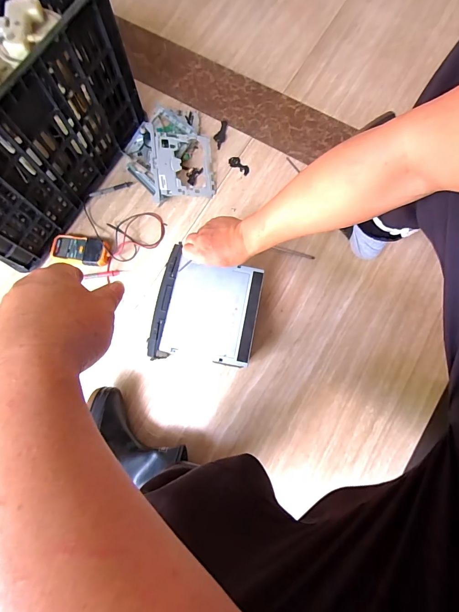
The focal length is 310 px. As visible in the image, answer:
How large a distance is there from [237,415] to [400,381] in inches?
13.39

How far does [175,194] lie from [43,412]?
2.119ft

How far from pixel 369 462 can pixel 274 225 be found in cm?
48.9

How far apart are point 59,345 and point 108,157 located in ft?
2.373

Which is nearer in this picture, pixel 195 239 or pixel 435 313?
pixel 195 239

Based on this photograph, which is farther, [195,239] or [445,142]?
[195,239]

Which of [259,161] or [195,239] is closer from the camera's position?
[195,239]

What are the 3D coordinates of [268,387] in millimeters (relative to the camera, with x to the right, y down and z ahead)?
(81, 167, 626)

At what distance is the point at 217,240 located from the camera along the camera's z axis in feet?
1.586

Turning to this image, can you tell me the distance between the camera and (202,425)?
612 mm

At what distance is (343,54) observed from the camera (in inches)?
32.05

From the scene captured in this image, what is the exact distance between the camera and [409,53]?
82.2cm

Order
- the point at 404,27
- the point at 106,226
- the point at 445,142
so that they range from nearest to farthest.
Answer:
1. the point at 445,142
2. the point at 106,226
3. the point at 404,27

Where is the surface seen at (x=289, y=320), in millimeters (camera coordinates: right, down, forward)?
(129, 31, 653)

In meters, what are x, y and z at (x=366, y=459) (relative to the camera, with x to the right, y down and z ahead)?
(0.263, 0.296, 0.587)

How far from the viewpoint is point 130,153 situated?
2.486ft

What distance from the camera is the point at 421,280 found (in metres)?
0.676

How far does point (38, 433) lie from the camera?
124 mm

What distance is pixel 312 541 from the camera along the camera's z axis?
0.216 m

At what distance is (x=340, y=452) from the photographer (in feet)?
1.940

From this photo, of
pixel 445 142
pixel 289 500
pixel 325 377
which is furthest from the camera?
pixel 325 377

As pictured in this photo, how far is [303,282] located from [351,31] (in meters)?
0.746

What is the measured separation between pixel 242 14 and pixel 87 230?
29.05 inches
